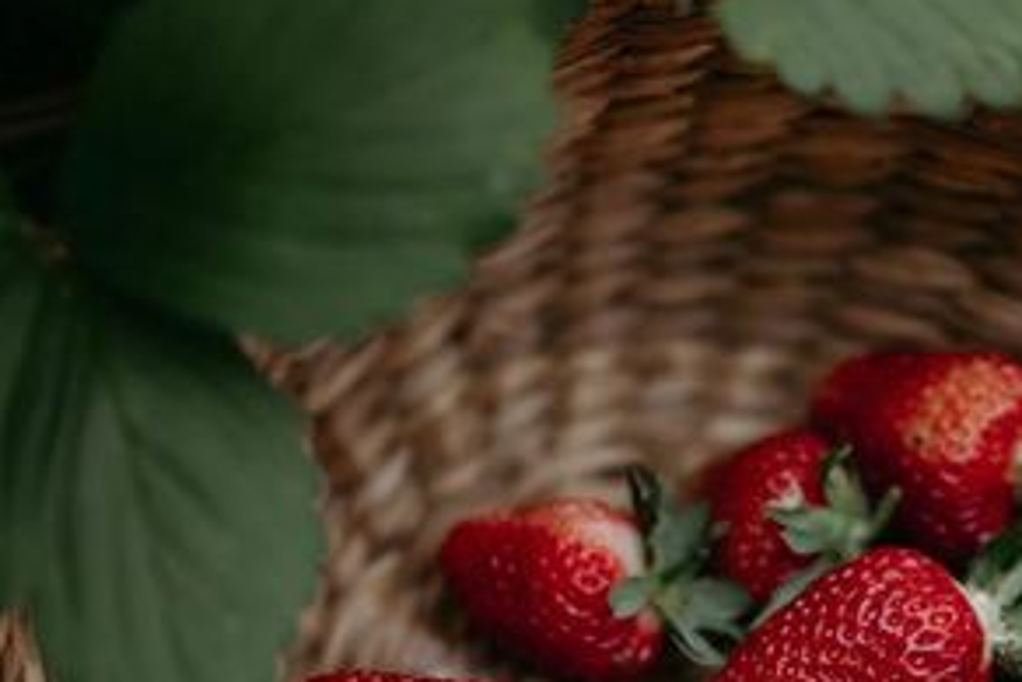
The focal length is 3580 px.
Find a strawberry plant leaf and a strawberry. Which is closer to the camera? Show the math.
Strawberry plant leaf: pixel (306, 124), depth ≈ 45.6 cm
Strawberry: pixel (932, 655), depth ≈ 53.2 cm
Depths: 45.6 < 53.2
Closer: strawberry plant leaf
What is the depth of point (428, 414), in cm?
57.4
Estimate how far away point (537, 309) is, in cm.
57.7
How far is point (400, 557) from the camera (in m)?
0.578
